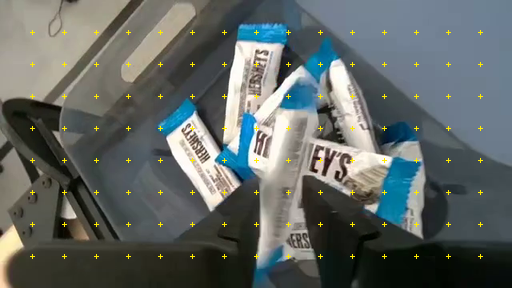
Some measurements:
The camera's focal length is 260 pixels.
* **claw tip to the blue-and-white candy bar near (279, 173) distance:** 16 millimeters
